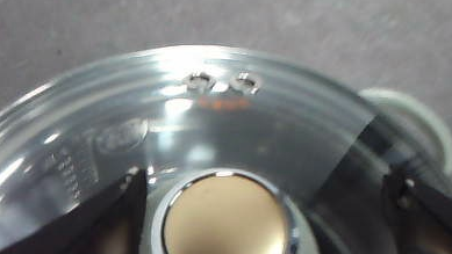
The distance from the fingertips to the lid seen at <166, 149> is 158 mm.
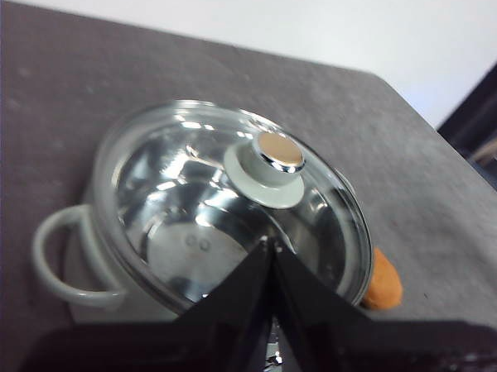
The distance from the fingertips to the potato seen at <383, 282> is 385 mm.
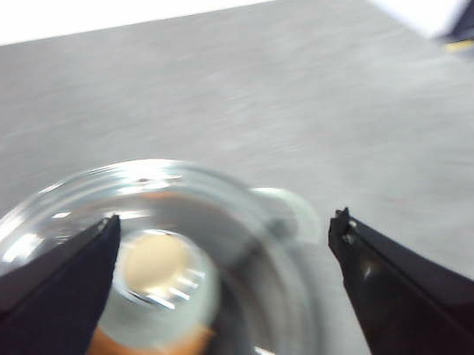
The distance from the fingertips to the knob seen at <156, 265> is 95 mm.
